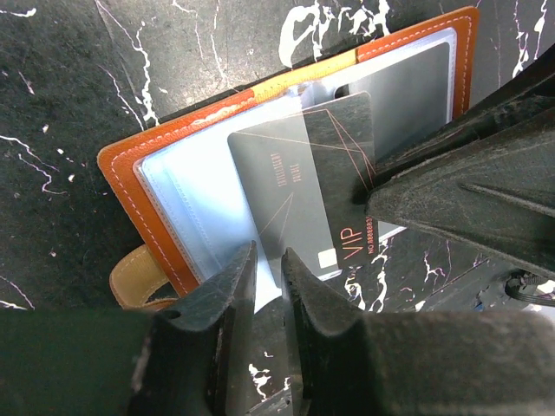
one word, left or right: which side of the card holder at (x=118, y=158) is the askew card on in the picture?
Right.
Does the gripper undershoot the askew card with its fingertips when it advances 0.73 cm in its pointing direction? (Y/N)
Y.
